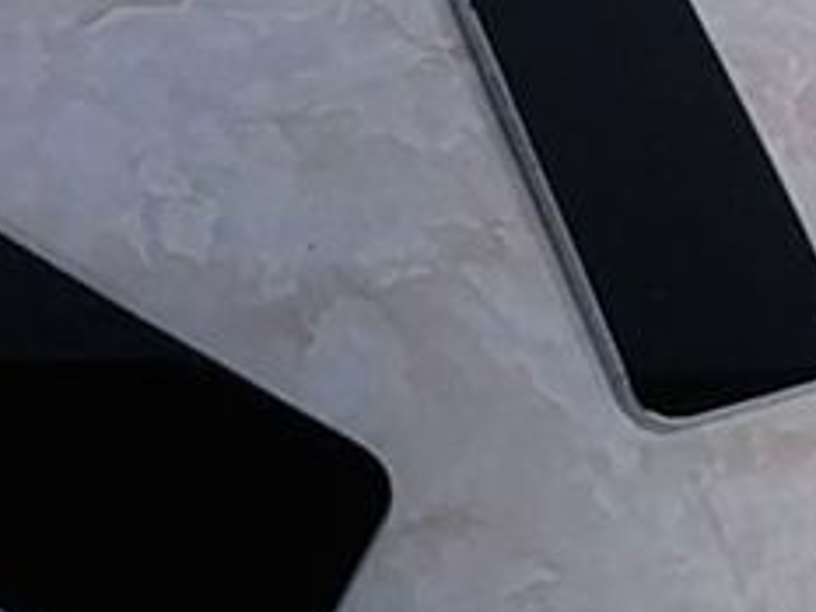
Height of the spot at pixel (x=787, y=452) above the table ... 0.0 cm
